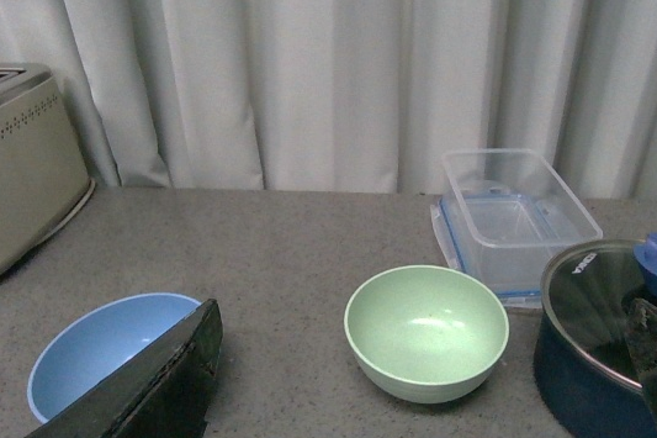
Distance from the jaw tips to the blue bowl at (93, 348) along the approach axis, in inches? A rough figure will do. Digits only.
8
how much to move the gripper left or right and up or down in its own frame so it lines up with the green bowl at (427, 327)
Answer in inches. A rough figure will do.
2 to the right; 10 down
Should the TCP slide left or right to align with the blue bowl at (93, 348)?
left
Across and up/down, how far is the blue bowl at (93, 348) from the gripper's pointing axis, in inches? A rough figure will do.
10 to the left; 9 down
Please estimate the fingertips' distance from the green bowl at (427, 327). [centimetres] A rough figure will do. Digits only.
37
